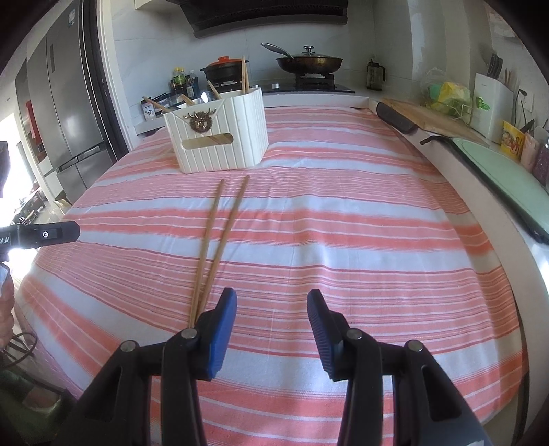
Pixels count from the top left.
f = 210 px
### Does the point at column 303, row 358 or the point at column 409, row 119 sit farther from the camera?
the point at column 409, row 119

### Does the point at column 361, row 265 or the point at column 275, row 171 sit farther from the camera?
the point at column 275, row 171

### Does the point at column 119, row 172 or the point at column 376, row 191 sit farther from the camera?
the point at column 119, row 172

